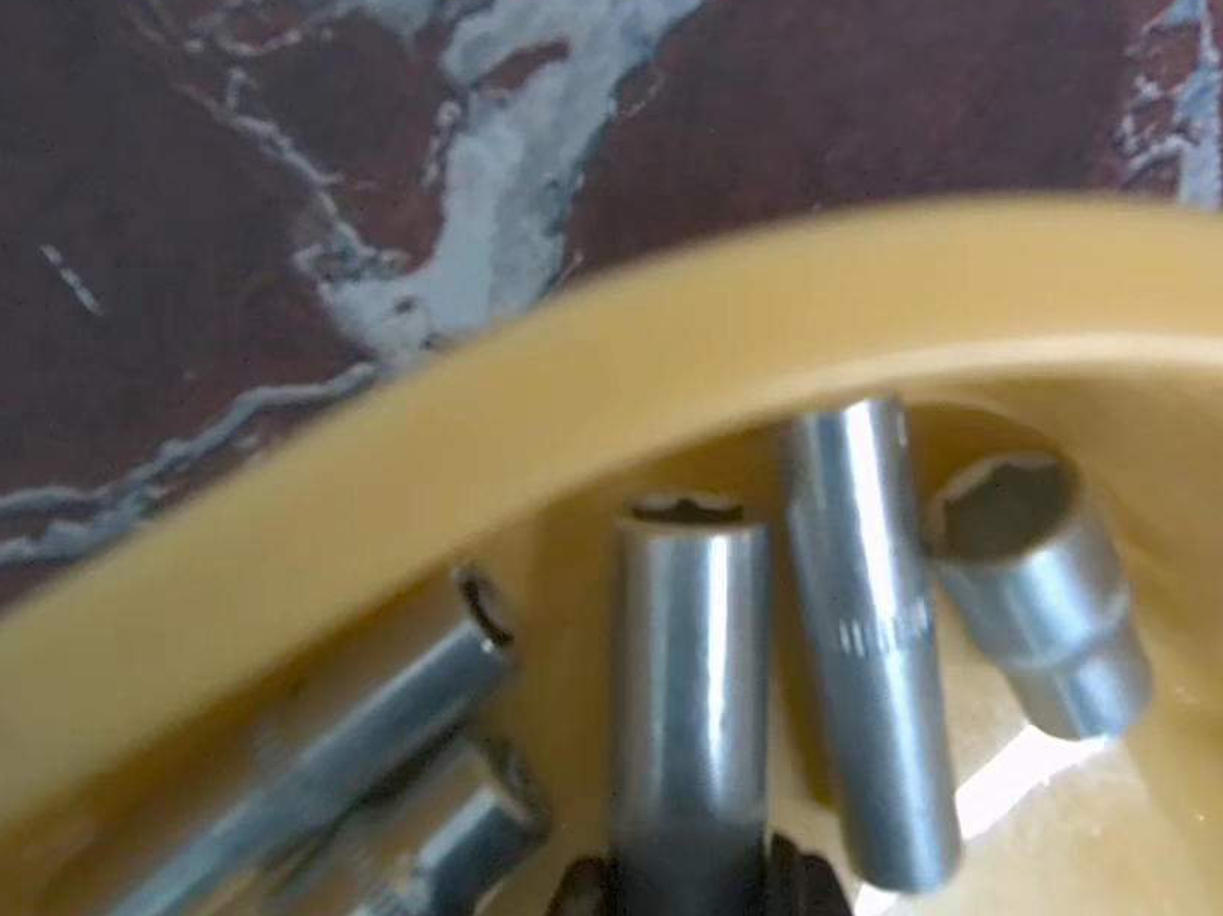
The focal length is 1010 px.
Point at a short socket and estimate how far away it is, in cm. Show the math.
Position in the image: (1031, 575)
Opposite edges: (971, 638), (1118, 561)
Size in the image = √((1118 − 971)² + (638 − 561)²) = 166 px
Real size ≈ 1.5 cm
Depth = focal length × real size ÷ size in the image = 1010 × 1.5 ÷ 166 = 9.1 cm
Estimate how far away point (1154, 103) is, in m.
0.10
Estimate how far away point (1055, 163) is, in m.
0.10
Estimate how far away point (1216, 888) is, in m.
0.11
